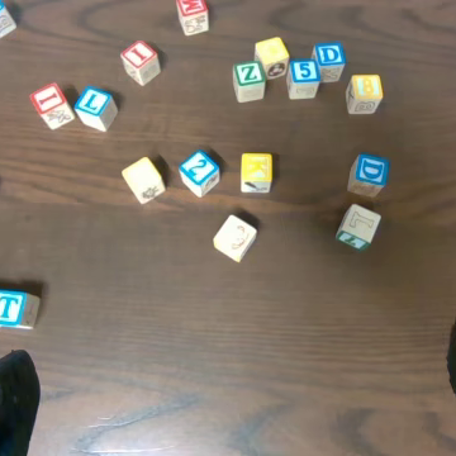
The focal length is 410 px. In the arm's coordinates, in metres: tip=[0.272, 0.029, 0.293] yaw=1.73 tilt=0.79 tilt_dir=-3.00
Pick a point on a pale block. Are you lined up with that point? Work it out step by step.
Pale block: at (142, 176)
Going straight down, the gripper lands at: (231, 379)
Error right in the image ~ -0.090 m
Error up in the image ~ 0.187 m
Image right, in the arm's axes = (cos(yaw), sin(yaw)) = (cos(1.73), sin(1.73)) = (-0.159, 0.987)
Image up, in the arm's axes = (-sin(yaw), cos(yaw)) = (-0.987, -0.159)
Move = error right * image right + error up * image up = -0.090 * (-0.159, 0.987) + 0.187 * (-0.987, -0.159) = (-0.170, -0.119) m
Target = tip + move = (0.272, 0.029) + (-0.170, -0.119) = (0.102, -0.090) m
Distance to move = sqrt((-0.170)**2 + (-0.119)**2) = 0.208 m
Lined up (within 0.02 m)? 0.208 >= 0.02, so no
